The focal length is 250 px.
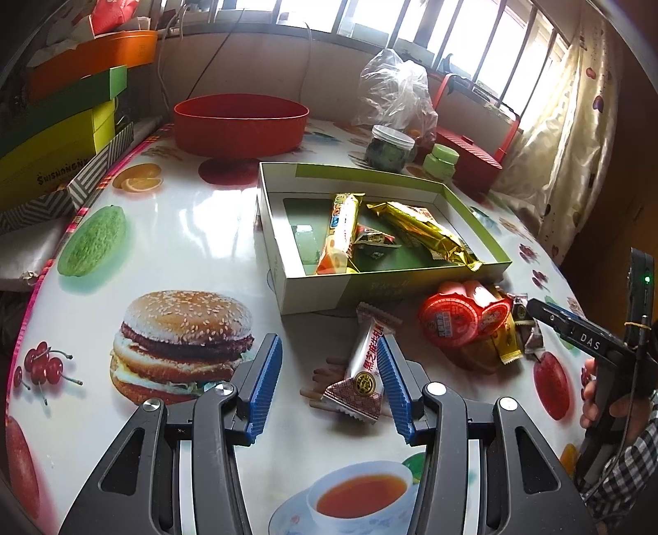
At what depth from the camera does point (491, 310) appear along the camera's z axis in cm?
16.3

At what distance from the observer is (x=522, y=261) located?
1.029 feet

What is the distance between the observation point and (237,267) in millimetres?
178

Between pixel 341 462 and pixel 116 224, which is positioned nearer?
pixel 341 462

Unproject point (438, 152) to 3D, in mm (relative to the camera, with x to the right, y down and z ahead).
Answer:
(197, -221, 380)

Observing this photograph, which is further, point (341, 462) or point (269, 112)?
point (269, 112)

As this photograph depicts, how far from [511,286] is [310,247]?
25.5 centimetres

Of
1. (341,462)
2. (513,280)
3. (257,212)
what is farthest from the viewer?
(513,280)

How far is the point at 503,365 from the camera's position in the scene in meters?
0.18

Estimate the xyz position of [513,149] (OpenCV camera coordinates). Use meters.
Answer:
(0.668, -0.458, 0.638)

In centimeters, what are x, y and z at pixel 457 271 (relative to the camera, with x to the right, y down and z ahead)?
(10.5, -0.4, 18.6)

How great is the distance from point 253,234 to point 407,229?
14.5 centimetres

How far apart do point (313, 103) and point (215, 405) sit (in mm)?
610

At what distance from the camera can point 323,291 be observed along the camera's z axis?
6.00 inches

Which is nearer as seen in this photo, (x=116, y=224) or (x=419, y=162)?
(x=116, y=224)

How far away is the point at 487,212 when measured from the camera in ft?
1.29

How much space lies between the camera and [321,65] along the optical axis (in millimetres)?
419

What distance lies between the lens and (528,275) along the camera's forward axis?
291mm

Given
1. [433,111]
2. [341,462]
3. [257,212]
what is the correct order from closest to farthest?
1. [341,462]
2. [257,212]
3. [433,111]

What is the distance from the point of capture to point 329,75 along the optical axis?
0.44 metres

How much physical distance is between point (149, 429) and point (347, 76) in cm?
65.3

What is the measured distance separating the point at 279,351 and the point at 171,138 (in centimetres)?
38.8

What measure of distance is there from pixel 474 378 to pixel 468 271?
0.09 meters
